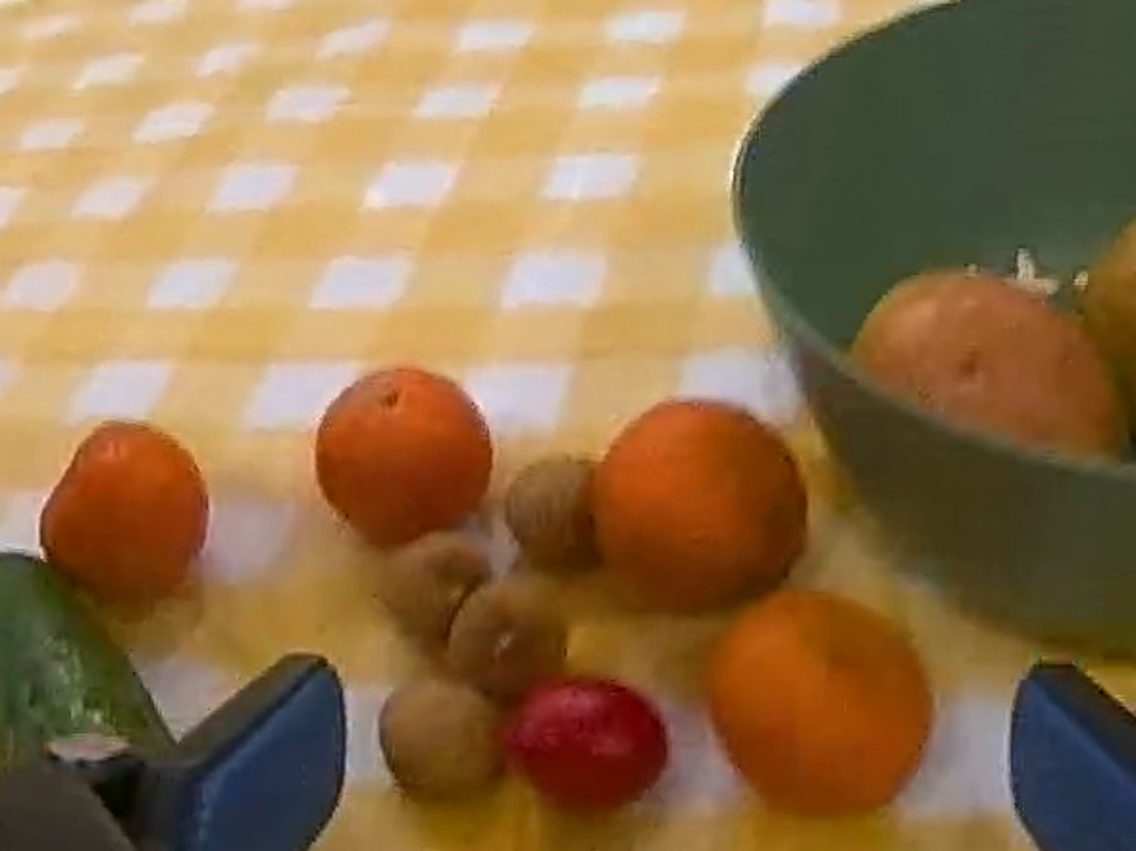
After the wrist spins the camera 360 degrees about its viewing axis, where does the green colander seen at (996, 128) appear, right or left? Right
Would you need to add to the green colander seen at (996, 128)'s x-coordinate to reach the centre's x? No
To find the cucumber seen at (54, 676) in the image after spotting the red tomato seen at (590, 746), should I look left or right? Left
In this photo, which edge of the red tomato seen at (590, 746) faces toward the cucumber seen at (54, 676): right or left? Left
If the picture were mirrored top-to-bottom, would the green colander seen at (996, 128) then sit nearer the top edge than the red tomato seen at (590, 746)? No
